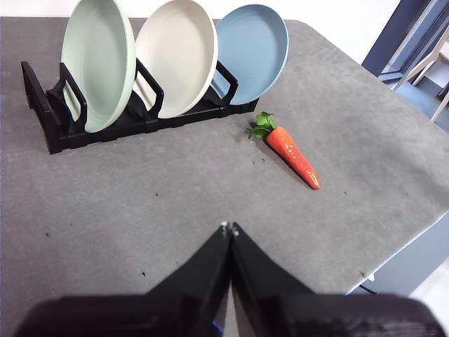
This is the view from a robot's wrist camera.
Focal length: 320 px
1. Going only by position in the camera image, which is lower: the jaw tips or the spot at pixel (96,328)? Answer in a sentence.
The spot at pixel (96,328) is lower in the camera image.
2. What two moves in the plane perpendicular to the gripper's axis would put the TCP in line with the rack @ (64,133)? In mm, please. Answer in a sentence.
To line the gripper up with the rack @ (64,133) in its own frame, it should move 240 millimetres left and 43 millimetres down.
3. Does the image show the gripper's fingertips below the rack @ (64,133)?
Yes.
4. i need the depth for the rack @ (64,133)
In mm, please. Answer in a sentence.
Relative to the camera, the rack @ (64,133) sits at a depth of 467 millimetres.
